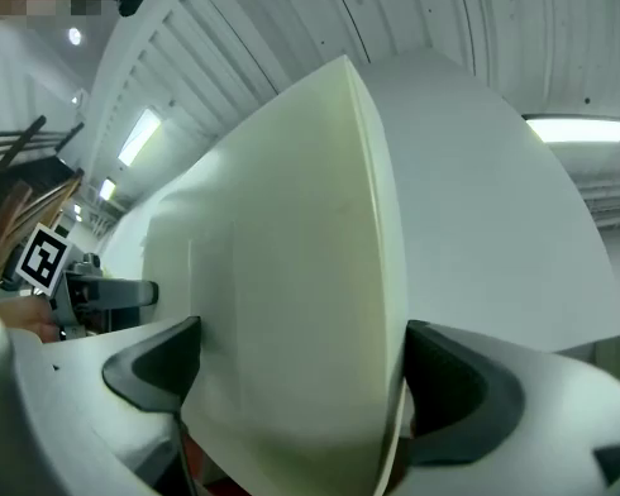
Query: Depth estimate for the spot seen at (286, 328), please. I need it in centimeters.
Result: approx. 8 centimetres
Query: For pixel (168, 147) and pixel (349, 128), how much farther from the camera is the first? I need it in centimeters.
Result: approx. 161 centimetres
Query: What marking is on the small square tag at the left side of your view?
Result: It has a black-and-white square code pattern, like a fiducial marker.
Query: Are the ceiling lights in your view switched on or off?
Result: Switched on
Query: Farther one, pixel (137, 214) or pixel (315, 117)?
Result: pixel (137, 214)
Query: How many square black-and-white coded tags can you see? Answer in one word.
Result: One
